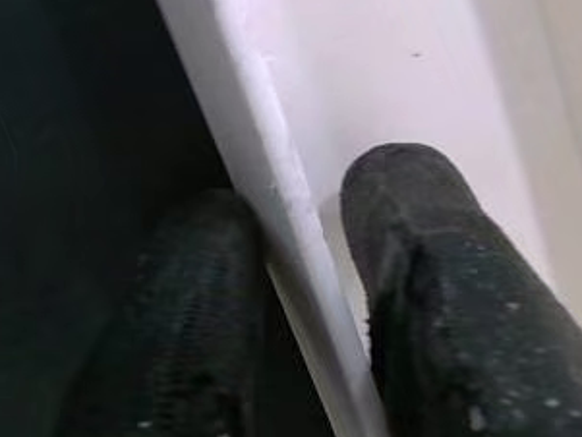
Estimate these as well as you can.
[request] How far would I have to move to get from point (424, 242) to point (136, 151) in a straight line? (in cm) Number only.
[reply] 5.7
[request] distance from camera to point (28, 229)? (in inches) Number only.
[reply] 4.5
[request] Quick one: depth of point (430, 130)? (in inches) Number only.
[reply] 4.8
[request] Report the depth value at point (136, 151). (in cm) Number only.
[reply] 11.5
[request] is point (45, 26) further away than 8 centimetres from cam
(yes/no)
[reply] yes
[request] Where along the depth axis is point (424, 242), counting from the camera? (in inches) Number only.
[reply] 2.8
